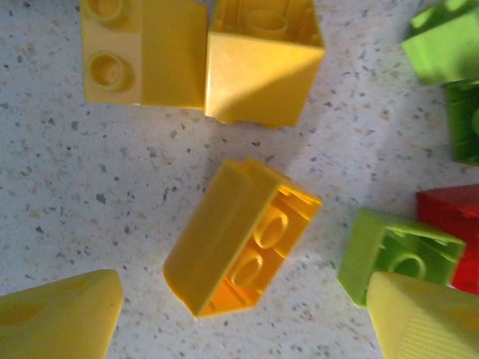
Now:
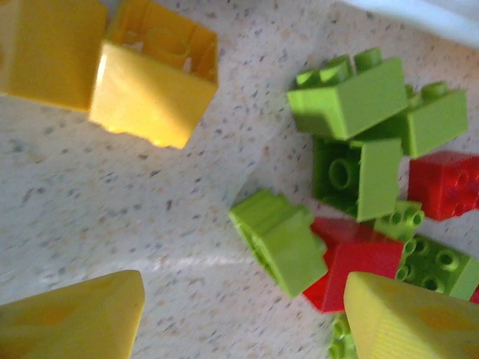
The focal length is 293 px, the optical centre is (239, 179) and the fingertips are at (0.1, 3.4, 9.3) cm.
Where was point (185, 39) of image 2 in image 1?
[280, 13]
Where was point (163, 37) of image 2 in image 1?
[260, 17]
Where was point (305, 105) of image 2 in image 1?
[429, 50]
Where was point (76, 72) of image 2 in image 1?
[190, 72]
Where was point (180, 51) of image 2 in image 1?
[279, 26]
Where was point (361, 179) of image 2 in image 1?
out of view
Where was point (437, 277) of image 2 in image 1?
out of view
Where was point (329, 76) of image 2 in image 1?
[461, 2]
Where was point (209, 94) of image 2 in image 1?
[317, 60]
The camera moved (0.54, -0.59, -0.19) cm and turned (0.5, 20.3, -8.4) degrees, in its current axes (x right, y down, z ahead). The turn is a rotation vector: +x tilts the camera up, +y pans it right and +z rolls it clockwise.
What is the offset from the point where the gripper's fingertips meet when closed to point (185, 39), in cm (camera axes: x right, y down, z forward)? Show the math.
In image 1: (280, 13)
Lens distortion: small
Corrected for the turn = (280, 13) rotated by (-0.5, -20.3, 8.4) degrees = (199, 17)
Shift in y = 17 - 39 = -22 px
Pixels from centre = 17 - 179 = -162 px
Depth = (focal length · move down - pixels from centre · move ahead) / shift = (293 · (-0.59) - (-162) · (-0.19)) / (-22) = (-172.87 - 30.78) / (-22) = -203.65 / (-22) = 9.3 cm
Right of the camera = (x - centre x) · depth / focal length = (185 - 239) · 9.3 / 293 = -1.7 cm
Down from the camera = (y - centre y) · depth / focal length = (39 - 179) · 9.3 / 293 = -4.4 cm
From the fingertips = (right, down, depth) - fingertips = (-1.7, -4.4, 9.3) - (0.1, 3.4, 9.3) = (-1.8, -7.8, 0.0) cm
Between the fingers? no
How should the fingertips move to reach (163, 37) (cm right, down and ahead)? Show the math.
In image 1: (260, 17)
Lens distortion: small
Corrected for the turn = (260, 17) rotated by (-0.5, -20.3, 8.4) degrees = (179, 14)
Shift in y = 14 - 37 = -23 px
Pixels from centre = 14 - 179 = -165 px
Depth = (focal length · move down - pixels from centre · move ahead) / shift = (293 · (-0.59) - (-165) · (-0.19)) / (-23) = (-172.87 - 31.35) / (-23) = -204.22 / (-23) = 8.9 cm
Right of the camera = (x - centre x) · depth / focal length = (163 - 239) · 8.9 / 293 = -2.3 cm
Down from the camera = (y - centre y) · depth / focal length = (37 - 179) · 8.9 / 293 = -4.3 cm
From the fingertips = (right, down, depth) - fingertips = (-2.3, -4.3, 8.9) - (0.1, 3.4, 9.3) = (-2.4, -7.7, -0.4) cm
Between the fingers? no
